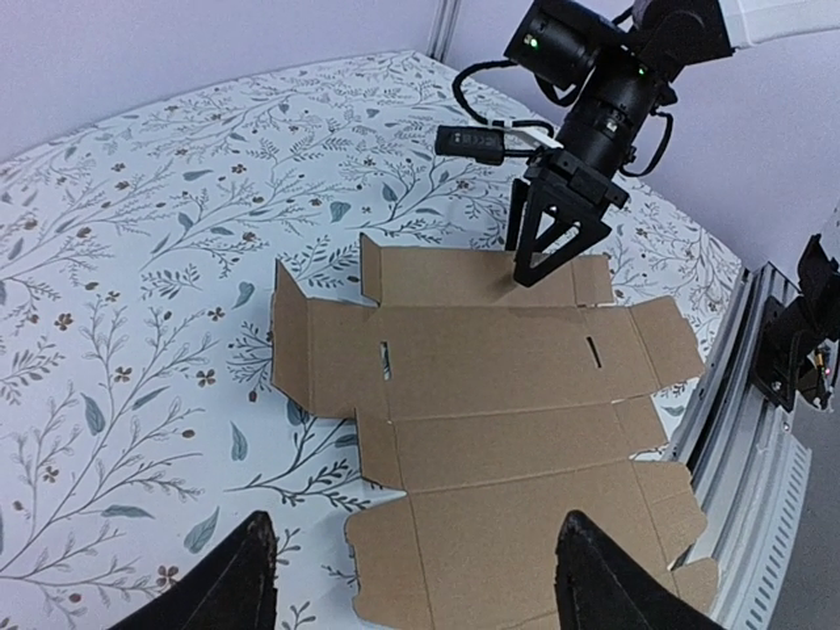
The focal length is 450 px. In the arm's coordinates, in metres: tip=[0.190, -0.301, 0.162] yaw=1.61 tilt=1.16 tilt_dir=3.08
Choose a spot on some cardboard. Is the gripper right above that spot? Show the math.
Cardboard: pixel (496, 394)
Going straight down, the gripper lands at: (352, 591)
Gap right in the image ≈ 0.093 m
Gap up in the image ≈ 0.138 m
Image right, in the arm's axes = (cos(yaw), sin(yaw)) = (cos(1.61), sin(1.61)) = (-0.039, 0.999)
Image up, in the arm's axes = (-sin(yaw), cos(yaw)) = (-0.999, -0.039)
Move = gap right * image right + gap up * image up = 0.093 * (-0.039, 0.999) + 0.138 * (-0.999, -0.039) = (-0.141, 0.088) m
Target = tip + move = (0.190, -0.301) + (-0.141, 0.088) = (0.049, -0.213) m
Distance to move = sqrt((-0.141)^2 + 0.088^2) = 0.166 m
Lined up (within 0.02 m)? 0.166 >= 0.02, so no
